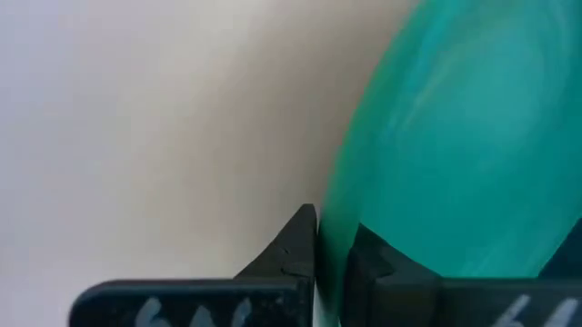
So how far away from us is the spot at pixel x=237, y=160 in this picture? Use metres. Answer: 0.138 m
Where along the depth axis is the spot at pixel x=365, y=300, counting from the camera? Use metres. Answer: 0.062 m
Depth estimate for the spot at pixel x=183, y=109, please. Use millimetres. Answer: 121 mm
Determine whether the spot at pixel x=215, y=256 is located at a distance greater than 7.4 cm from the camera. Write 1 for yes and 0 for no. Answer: 1
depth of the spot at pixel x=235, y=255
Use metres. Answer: 0.156 m
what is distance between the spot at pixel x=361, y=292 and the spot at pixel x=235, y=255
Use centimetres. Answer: 10.5 cm
